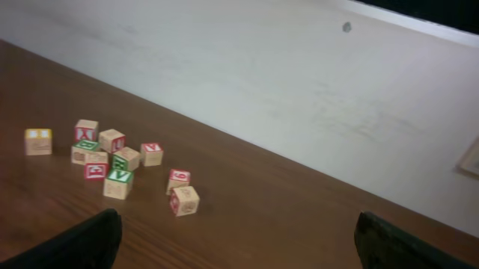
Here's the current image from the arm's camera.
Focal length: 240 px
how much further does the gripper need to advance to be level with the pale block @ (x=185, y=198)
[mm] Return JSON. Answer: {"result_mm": 206}
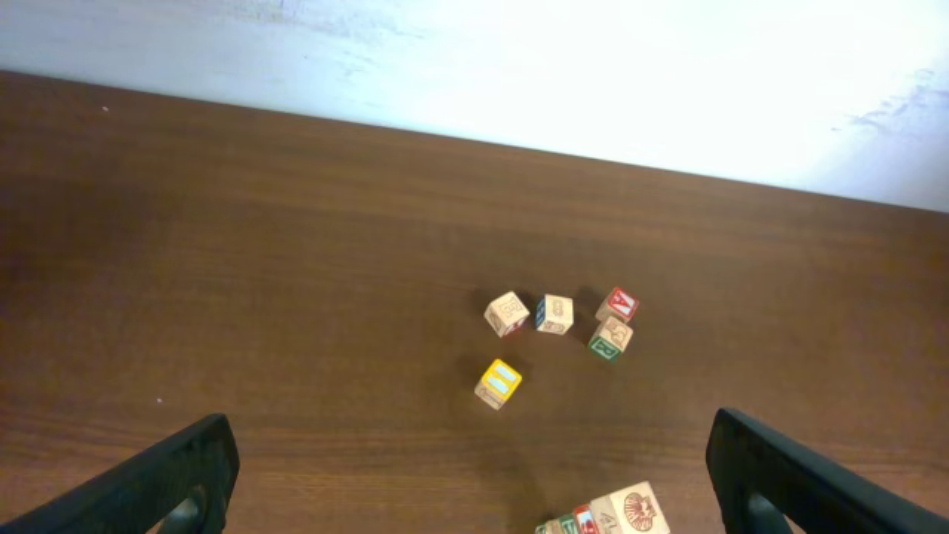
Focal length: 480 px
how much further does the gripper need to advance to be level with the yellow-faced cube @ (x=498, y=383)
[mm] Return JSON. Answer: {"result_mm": 280}
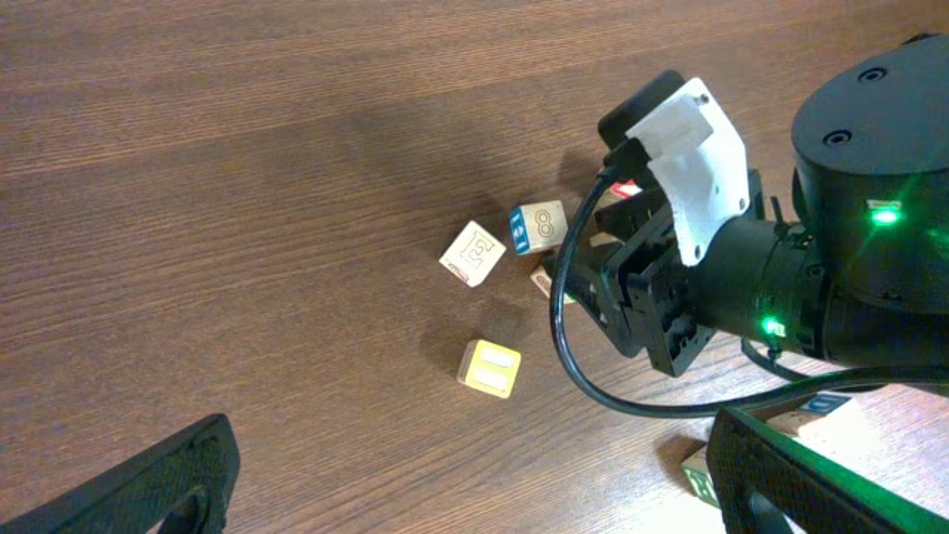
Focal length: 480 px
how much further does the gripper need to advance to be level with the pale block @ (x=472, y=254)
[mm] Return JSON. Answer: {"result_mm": 217}
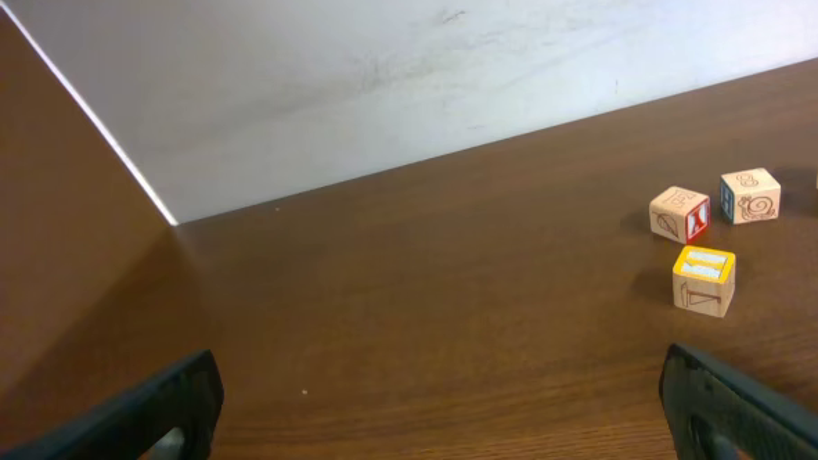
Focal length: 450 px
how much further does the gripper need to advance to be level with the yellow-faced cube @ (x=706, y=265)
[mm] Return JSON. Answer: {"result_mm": 170}
